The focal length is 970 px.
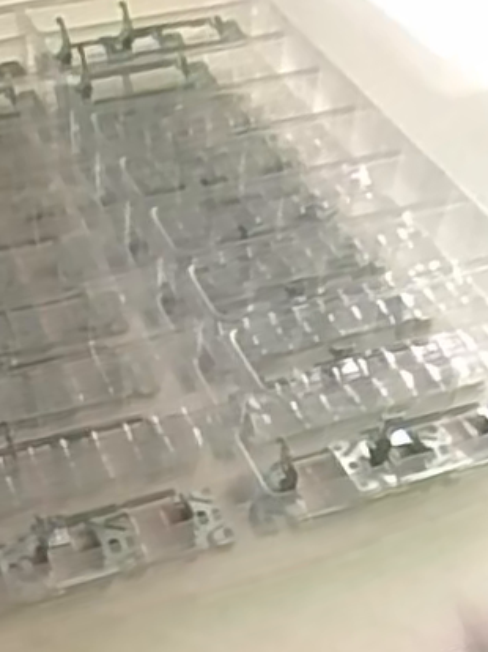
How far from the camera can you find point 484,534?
0.451 meters

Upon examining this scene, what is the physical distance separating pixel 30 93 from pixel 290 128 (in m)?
0.175

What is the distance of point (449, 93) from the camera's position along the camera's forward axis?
75.4cm

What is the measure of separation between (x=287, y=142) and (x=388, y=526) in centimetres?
26.6

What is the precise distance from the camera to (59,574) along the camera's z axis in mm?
403

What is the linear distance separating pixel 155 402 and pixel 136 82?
0.875 feet

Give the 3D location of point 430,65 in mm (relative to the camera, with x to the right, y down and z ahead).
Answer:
(138, -193, 767)

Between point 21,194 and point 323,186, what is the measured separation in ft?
0.590

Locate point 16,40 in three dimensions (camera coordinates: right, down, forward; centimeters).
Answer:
(-15.1, -18.8, 65.3)

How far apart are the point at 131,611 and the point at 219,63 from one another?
409mm

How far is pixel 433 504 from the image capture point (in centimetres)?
45.9

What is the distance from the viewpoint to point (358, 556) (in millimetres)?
434

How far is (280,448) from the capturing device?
1.505 feet

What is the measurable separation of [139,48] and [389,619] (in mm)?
456

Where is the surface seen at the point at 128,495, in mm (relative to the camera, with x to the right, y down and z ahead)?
(-54, 79, 445)

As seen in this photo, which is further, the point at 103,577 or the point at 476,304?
the point at 476,304

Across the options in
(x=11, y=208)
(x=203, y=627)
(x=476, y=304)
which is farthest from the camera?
(x=11, y=208)

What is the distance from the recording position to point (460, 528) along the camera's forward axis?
0.453 meters

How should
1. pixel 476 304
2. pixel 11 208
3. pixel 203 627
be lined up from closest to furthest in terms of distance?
pixel 203 627, pixel 476 304, pixel 11 208

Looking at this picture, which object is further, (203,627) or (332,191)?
(332,191)

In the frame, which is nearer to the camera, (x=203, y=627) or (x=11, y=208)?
(x=203, y=627)

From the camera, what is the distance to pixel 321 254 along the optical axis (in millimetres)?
539

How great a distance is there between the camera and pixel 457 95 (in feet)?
2.470
